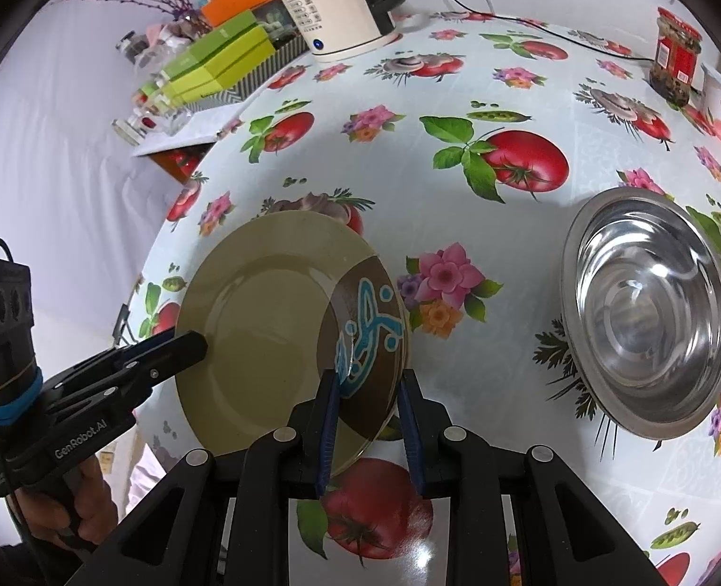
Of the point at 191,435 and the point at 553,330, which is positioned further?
the point at 191,435

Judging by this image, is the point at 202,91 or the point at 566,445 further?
the point at 202,91

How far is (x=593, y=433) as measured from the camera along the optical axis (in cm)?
10.2

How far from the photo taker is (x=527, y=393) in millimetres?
125

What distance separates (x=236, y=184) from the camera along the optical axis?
28.0cm

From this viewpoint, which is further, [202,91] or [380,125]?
[202,91]

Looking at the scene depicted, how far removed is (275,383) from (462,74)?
0.330 m

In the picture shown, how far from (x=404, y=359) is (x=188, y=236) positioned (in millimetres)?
287

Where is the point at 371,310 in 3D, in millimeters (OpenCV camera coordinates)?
(5, 7, 125)

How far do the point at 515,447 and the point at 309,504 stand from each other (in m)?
0.125

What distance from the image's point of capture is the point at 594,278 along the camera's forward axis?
129 millimetres

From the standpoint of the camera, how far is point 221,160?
12.57 inches

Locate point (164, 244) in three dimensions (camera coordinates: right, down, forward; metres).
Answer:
(-0.248, -0.063, 0.304)

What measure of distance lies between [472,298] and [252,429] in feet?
0.467

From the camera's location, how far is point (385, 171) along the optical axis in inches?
8.23

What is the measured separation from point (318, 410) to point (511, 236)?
0.145 m

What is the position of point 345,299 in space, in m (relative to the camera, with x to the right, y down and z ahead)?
(-0.007, 0.003, 0.134)

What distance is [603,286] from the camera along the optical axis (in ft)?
0.412

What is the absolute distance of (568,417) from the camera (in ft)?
0.367

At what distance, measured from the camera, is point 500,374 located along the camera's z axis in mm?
134

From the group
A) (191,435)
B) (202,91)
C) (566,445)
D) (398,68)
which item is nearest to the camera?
(566,445)

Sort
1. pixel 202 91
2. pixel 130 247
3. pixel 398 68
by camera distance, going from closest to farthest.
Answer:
pixel 398 68 < pixel 202 91 < pixel 130 247
